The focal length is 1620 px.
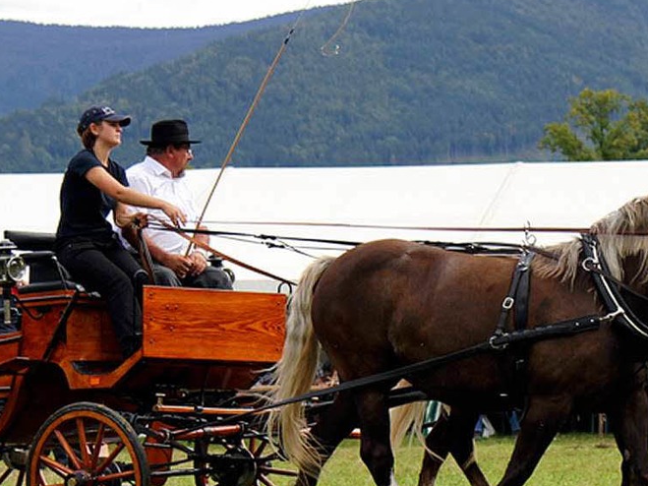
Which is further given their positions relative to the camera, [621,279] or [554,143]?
[554,143]

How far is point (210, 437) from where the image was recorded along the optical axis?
8.83 m

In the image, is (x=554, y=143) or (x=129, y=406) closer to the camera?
(x=129, y=406)

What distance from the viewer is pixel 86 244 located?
8.66 metres

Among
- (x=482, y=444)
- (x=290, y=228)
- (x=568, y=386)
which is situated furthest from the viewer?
(x=290, y=228)

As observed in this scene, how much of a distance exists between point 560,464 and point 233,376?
6286mm

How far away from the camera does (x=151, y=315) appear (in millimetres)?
8375

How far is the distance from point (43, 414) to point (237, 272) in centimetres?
916

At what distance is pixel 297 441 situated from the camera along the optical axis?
8813 mm

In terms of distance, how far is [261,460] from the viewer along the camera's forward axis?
9160 mm

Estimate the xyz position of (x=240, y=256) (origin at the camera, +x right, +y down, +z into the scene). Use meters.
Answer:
(-0.99, 0.16, 19.18)

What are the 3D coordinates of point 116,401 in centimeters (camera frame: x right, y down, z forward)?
(-115, 88, 909)

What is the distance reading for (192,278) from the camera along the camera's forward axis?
9.22m

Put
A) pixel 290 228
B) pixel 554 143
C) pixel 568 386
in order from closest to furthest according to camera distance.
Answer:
pixel 568 386, pixel 290 228, pixel 554 143

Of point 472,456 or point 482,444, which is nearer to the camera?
point 472,456

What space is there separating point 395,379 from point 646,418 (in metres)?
1.33

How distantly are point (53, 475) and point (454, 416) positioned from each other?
3.72 m

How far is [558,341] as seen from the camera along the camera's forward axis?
794 centimetres

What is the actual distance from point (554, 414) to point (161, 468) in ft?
7.29

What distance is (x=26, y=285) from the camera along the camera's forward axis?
9012mm

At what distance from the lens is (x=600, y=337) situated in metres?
7.94

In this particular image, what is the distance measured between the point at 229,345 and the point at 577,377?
74.2 inches

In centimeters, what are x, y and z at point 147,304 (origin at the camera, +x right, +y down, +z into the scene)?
(-90, 31, 837)
